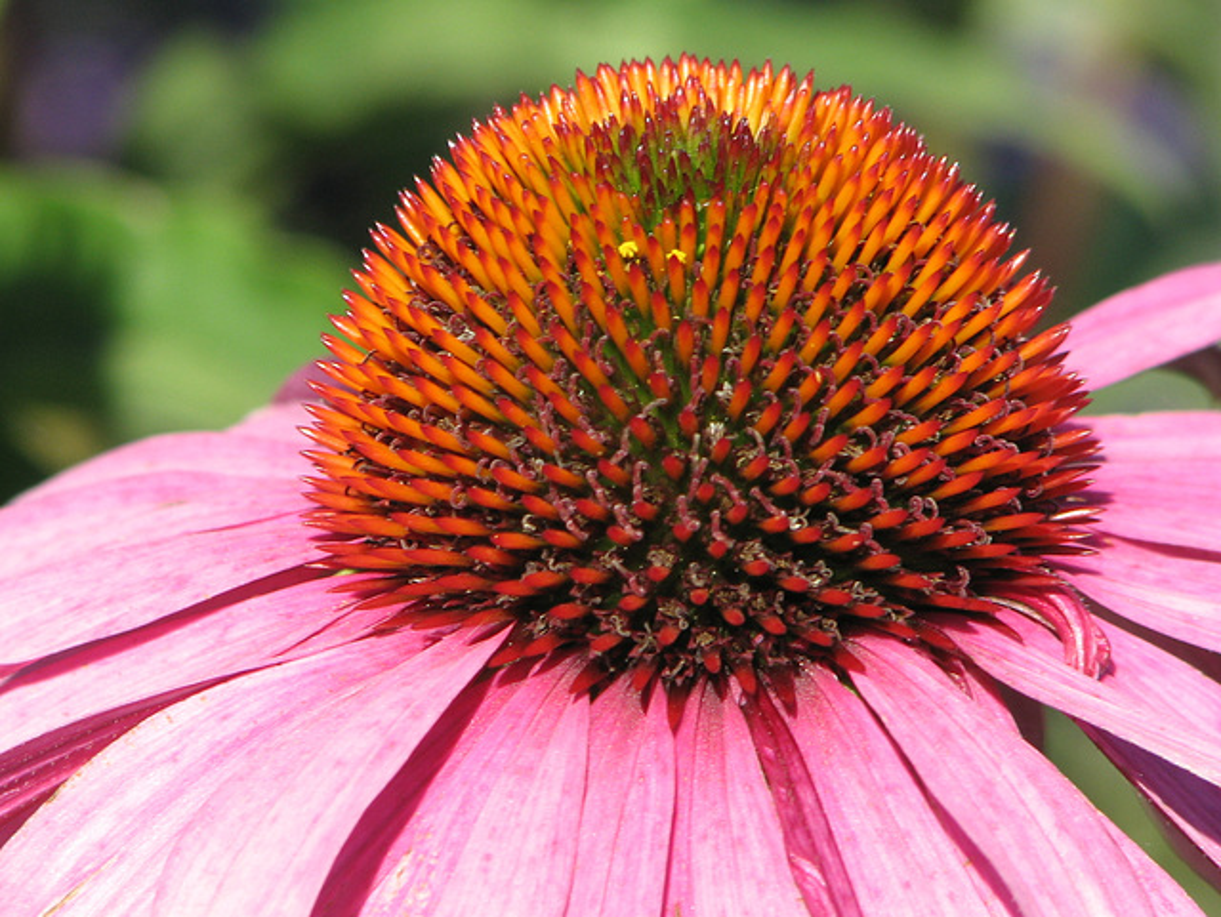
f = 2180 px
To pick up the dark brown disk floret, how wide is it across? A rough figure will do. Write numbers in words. Three centimetres
